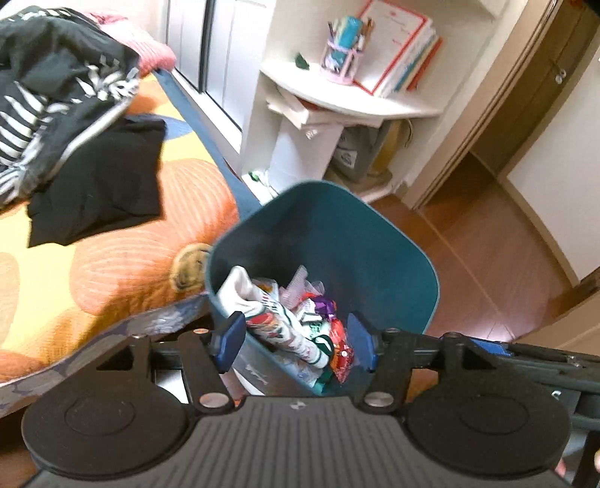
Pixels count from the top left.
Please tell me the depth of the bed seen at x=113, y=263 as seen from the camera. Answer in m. Approximately 0.291 metres.
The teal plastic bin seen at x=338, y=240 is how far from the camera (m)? Approximately 0.416 metres.
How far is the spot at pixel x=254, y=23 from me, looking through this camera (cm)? Approximately 60.2 centimetres.
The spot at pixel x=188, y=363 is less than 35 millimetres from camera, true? Nope.
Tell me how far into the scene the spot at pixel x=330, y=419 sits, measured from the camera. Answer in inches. Approximately 2.1 inches.
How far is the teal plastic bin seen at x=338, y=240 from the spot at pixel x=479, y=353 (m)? Approximately 0.344 metres.
